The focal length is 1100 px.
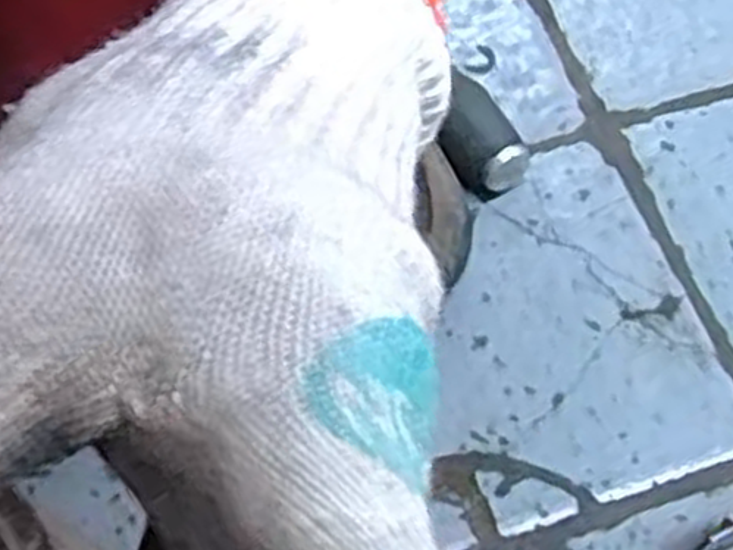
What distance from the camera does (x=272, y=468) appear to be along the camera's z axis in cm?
14.4

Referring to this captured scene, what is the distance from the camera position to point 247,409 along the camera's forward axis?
146 mm

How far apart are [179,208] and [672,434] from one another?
0.288 metres

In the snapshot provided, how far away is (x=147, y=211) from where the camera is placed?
155 millimetres

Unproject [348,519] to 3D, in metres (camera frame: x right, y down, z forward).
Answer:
(-0.002, 0.031, 0.144)

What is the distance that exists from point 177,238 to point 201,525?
0.038m

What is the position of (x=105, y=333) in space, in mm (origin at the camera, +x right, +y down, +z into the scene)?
(-36, 8, 152)

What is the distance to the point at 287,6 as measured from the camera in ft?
0.608

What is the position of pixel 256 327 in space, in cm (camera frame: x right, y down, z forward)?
(-1.5, 0.7, 14.9)

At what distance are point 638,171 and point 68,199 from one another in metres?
0.339

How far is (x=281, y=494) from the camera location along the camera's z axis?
5.61 inches

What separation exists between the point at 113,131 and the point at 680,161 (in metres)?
0.342

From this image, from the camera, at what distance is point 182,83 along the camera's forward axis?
0.553 feet

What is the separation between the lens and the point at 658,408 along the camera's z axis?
1.324 ft

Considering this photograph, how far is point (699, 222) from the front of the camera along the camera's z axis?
443 millimetres

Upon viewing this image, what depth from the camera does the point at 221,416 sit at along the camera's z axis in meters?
0.147
